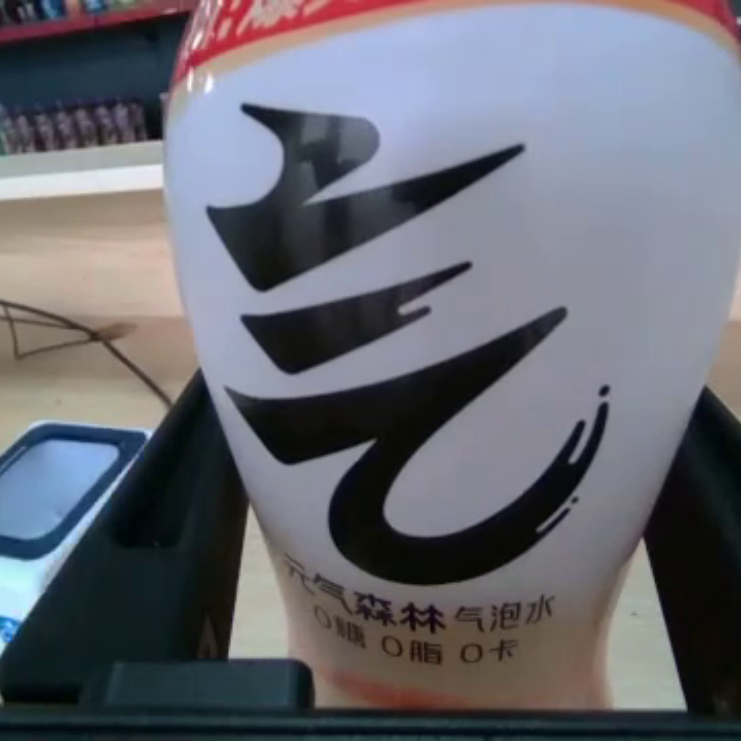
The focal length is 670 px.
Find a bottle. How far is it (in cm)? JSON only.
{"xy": [453, 431], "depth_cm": 7.4}
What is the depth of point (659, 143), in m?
0.065
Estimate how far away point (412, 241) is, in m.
0.065
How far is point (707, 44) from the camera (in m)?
0.065
